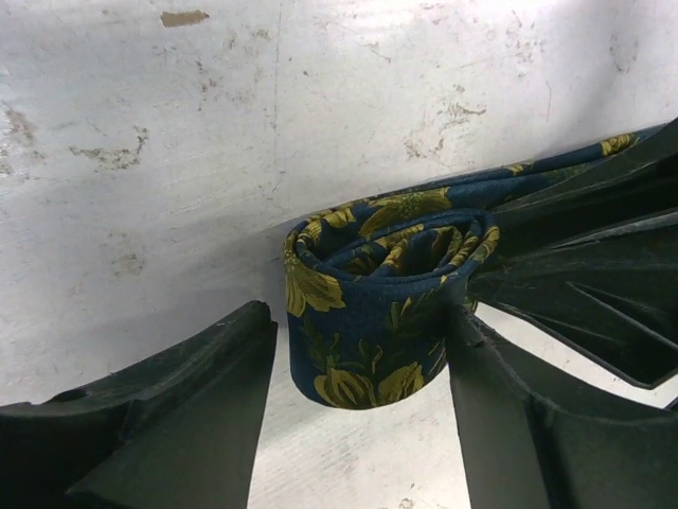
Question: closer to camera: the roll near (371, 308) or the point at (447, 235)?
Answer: The roll near (371, 308).

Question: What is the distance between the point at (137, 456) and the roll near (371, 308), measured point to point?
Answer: 7.2 cm.

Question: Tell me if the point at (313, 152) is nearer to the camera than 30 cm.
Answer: Yes.

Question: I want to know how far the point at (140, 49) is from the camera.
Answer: 12.7 cm.

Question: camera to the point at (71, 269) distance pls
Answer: 13.5 cm.

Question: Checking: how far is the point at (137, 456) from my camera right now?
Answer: 6.7 cm.

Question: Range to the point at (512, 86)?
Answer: 19.2 cm.

